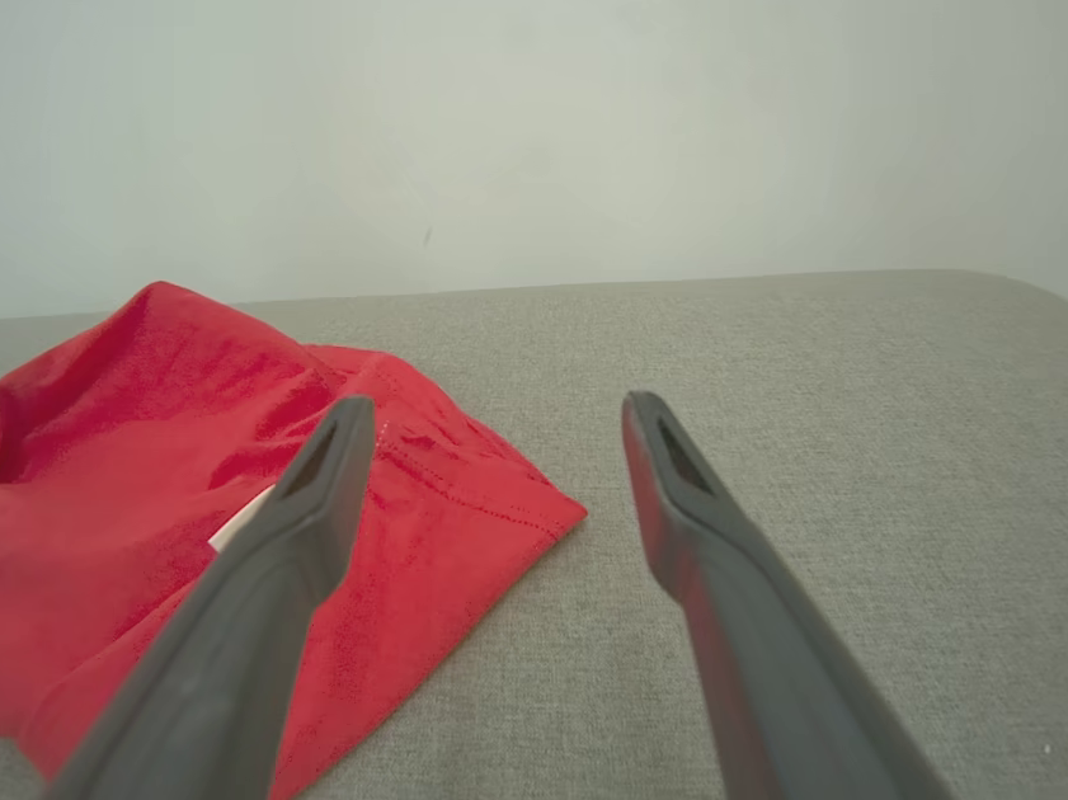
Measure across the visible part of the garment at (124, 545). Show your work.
Physical size ≈ 18.7 cm
Edge pixels: (20, 743), (246, 317)
Size in the image = sqrt((246 - 20)^2 + (743 - 317)^2) = 482 px
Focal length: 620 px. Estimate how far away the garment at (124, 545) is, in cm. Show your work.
Distance = focal length * physical size / size in the image = 620 * 18.7 / 482 = 24.1 cm
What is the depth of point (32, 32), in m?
0.555
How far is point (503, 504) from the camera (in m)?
0.234
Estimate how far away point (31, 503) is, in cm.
22.7
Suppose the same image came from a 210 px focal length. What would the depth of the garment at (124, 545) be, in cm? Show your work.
Distance = focal length * physical size / size in the image = 210 * 18.7 / 482 = 8.1 cm
